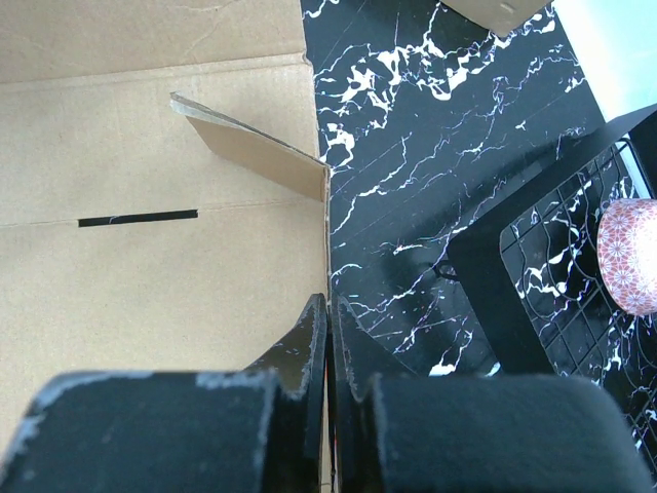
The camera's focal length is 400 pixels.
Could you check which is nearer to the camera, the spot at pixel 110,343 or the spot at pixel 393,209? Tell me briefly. The spot at pixel 110,343 sits closer.
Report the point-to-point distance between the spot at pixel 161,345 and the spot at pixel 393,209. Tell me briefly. Approximately 19.0 cm.
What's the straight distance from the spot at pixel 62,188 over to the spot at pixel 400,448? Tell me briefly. roughly 22.0 cm
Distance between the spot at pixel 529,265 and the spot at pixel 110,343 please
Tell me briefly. It comes to 33.8 cm.
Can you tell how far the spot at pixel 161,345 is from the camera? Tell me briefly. It's about 19.2 cm away.
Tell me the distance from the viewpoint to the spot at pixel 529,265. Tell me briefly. 36.7 cm or so.
